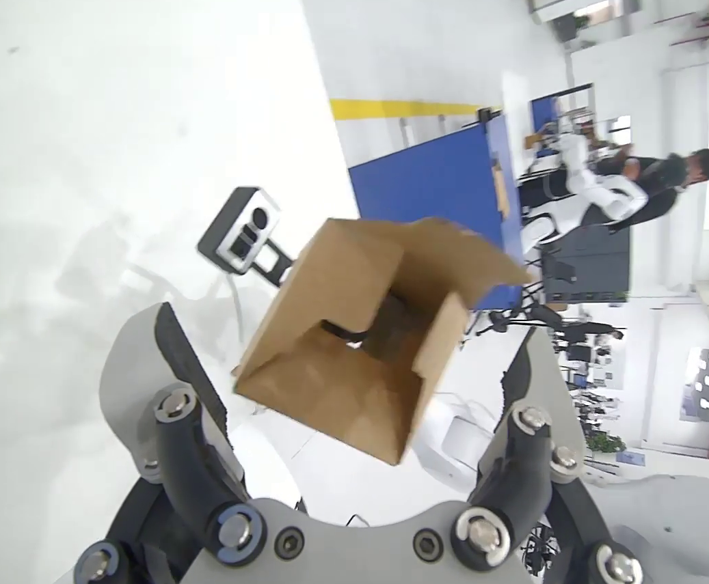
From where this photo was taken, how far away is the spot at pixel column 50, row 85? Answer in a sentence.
The spot at pixel column 50, row 85 sits about 29.2 centimeters away.
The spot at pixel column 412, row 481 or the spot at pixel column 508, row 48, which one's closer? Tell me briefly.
Looks like the spot at pixel column 412, row 481.
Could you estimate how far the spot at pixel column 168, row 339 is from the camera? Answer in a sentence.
The depth is 9.7 centimeters.
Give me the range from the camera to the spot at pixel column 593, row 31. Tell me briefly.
Estimated at 571.7 centimeters.
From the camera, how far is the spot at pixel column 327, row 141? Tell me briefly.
Roughly 59.2 centimeters from the viewpoint.
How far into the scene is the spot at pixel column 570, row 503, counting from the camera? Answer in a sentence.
The camera is 6.8 centimeters from the spot at pixel column 570, row 503.
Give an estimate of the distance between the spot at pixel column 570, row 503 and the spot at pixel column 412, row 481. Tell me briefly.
Around 252.4 centimeters.
